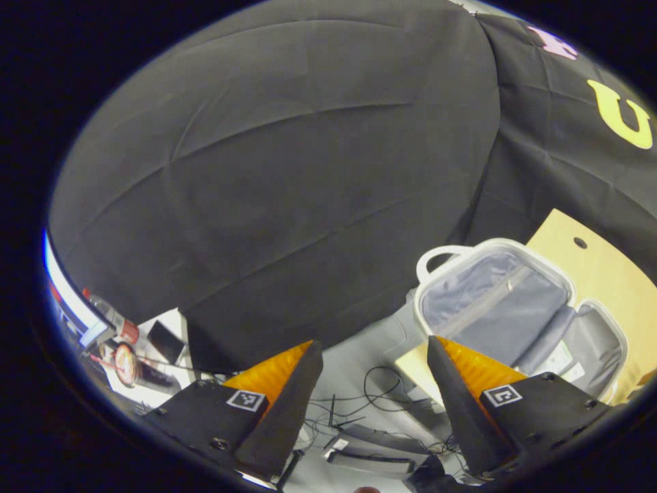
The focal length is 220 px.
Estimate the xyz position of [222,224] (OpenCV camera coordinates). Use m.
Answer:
(-0.280, -0.065, 0.525)

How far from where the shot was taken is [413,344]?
3.584 ft

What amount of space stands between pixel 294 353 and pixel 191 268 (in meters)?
0.565

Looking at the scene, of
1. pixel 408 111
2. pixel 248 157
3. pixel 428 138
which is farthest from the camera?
pixel 428 138

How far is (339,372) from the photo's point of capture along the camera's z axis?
1024 mm

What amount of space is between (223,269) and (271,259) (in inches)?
6.04

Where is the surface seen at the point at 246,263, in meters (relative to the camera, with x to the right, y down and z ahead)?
(-0.247, 0.054, 0.618)

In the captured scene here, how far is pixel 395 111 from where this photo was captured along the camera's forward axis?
52.5cm

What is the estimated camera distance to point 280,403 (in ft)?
0.223

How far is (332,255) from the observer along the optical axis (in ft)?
2.528

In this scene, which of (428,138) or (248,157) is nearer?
(248,157)

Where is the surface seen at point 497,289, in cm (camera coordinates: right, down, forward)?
(29.8, 8.8, 30.0)

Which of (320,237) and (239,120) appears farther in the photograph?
(320,237)

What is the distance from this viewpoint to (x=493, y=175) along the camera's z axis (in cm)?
92.8

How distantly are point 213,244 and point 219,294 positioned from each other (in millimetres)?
198

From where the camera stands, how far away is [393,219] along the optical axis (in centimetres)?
81.3

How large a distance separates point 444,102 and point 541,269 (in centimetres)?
72.7

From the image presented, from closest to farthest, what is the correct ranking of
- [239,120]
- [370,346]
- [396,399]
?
[239,120] → [396,399] → [370,346]

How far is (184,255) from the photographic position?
20.22 inches

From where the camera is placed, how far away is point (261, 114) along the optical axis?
1.326 ft

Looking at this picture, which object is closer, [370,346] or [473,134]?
[473,134]

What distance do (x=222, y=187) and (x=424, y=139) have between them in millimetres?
673

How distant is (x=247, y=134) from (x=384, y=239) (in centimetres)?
66.1
